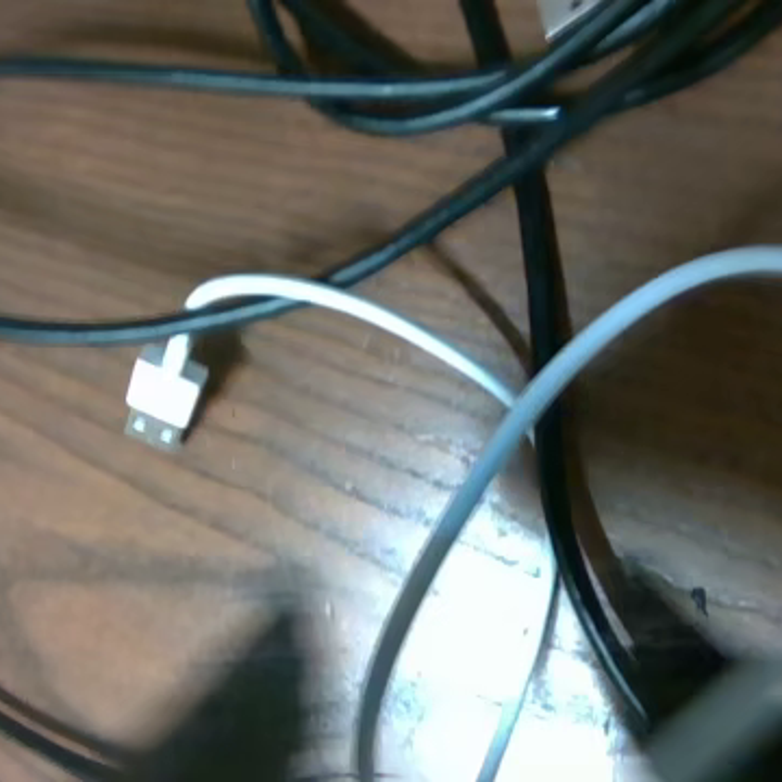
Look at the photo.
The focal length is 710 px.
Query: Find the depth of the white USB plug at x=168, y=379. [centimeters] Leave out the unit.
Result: 14.5
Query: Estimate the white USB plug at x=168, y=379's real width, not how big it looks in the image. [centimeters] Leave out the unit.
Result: 1.5
